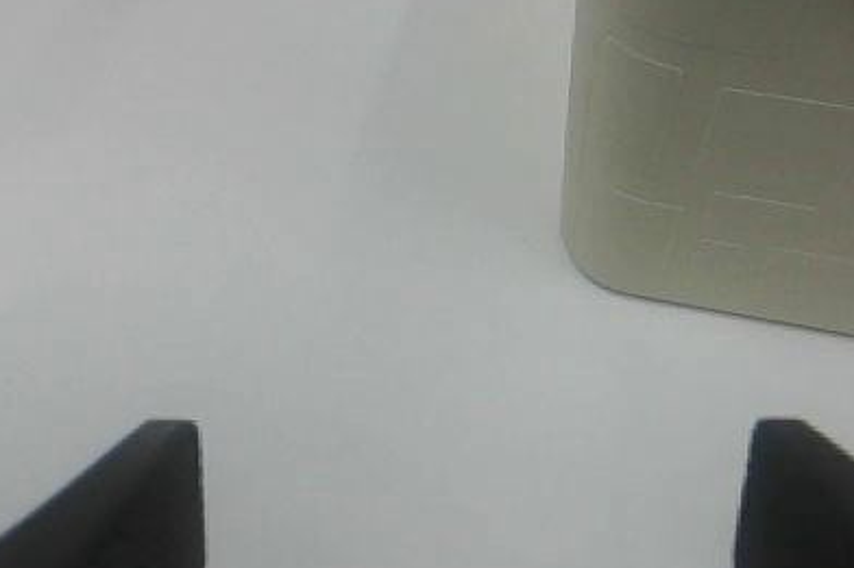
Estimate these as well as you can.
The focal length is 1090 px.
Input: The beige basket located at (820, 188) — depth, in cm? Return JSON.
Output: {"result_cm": 33.3}
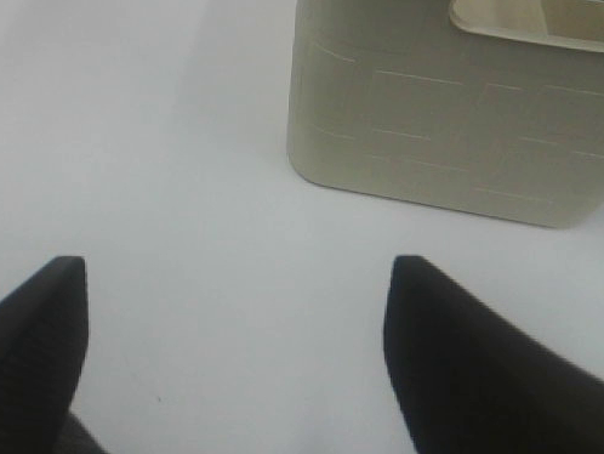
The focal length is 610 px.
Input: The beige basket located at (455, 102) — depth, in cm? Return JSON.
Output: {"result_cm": 31.4}
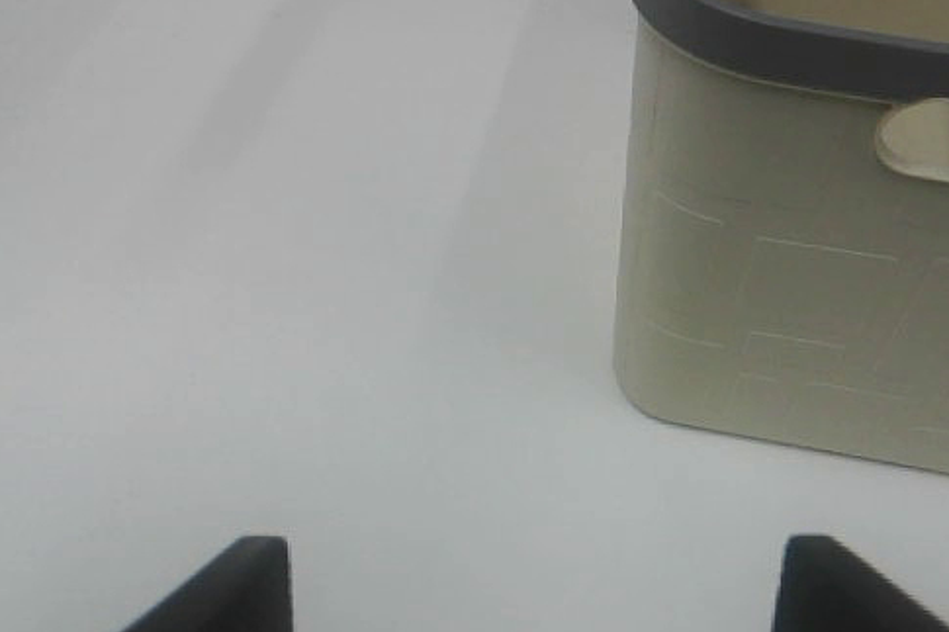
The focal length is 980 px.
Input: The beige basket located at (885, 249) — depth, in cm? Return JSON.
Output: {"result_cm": 30.1}
